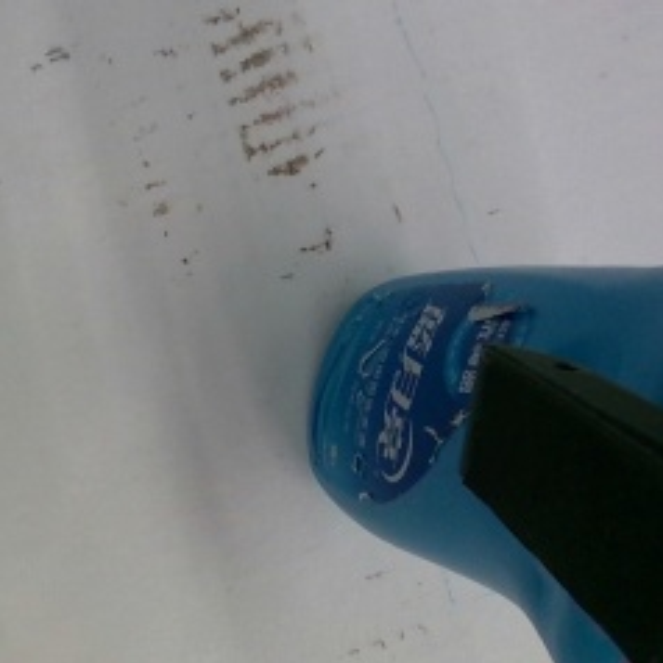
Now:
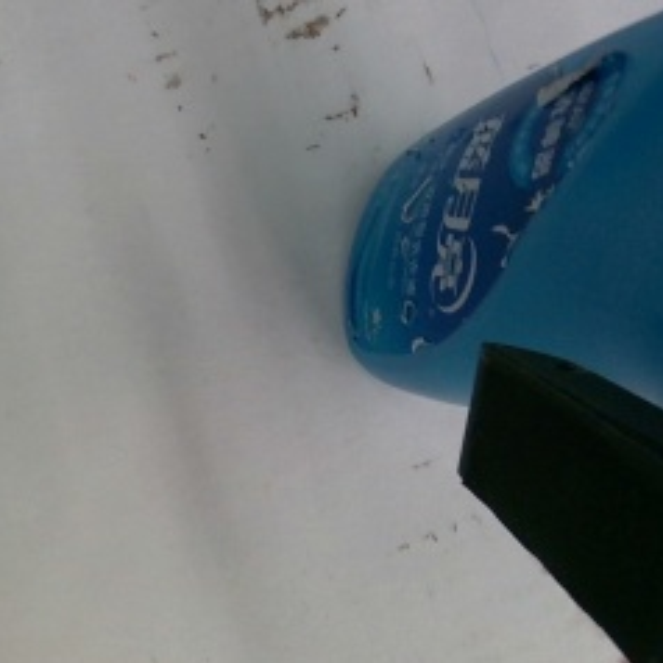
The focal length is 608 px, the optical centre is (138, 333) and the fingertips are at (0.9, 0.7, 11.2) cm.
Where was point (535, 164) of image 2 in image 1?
[462, 379]
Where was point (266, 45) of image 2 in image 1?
[248, 180]
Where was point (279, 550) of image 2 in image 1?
[239, 648]
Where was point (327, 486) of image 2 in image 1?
[285, 591]
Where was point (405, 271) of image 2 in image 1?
[358, 423]
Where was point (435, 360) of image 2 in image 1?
[378, 515]
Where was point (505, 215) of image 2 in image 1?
[435, 419]
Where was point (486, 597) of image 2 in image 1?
out of view
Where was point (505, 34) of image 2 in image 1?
[469, 182]
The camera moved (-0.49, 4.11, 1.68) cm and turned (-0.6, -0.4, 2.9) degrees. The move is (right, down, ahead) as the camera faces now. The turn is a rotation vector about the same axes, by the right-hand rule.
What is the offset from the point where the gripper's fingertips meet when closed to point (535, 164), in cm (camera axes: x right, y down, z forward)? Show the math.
Same point in image 1: (462, 379)
Lens distortion: small
Corrected for the turn = (462, 379) rotated by (0.6, 0.4, -2.9) degrees = (469, 356)
Disparity in y = 356 - 164 = 192 px
Pixels from centre = 356 - 333 = 23 px
Depth = (focal length * move down - pixels from centre * move ahead) / disparity = (608 * 4.11 - 23 * 1.68) / 192 = (2498.88 - 38.64) / 192 = 2460.24 / 192 = 12.8 cm
Right of the camera = (x - centre x) * depth / focal length = (535 - 138) * 12.8 / 608 = 8.4 cm
Down from the camera = (y - centre y) * depth / focal length = (164 - 333) * 12.8 / 608 = -3.6 cm
From the fingertips = (right, down, depth) - fingertips = (8.4, -3.6, 12.8) - (0.9, 0.7, 11.2) = (7.5, -4.3, 1.6) cm
Between the fingers? no
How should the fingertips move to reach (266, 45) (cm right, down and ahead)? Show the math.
Same point in image 1: (248, 180)
Lens distortion: small
Corrected for the turn = (248, 180) rotated by (0.6, 0.4, -2.9) degrees = (245, 168)
Disparity in y = 168 - 45 = 123 px
Pixels from centre = 168 - 333 = -165 px
Depth = (focal length * move down - pixels from centre * move ahead) / disparity = (608 * 4.11 - (-165) * 1.68) / 123 = (2498.88 - (-277.2)) / 123 = 2776.08 / 123 = 22.6 cm
Right of the camera = (x - centre x) * depth / focal length = (266 - 138) * 22.6 / 608 = 4.8 cm
Down from the camera = (y - centre y) * depth / focal length = (45 - 333) * 22.6 / 608 = -10.7 cm
From the fingertips = (right, down, depth) - fingertips = (4.8, -10.7, 22.6) - (0.9, 0.7, 11.2) = (3.9, -11.4, 11.4) cm
Between the fingers? no
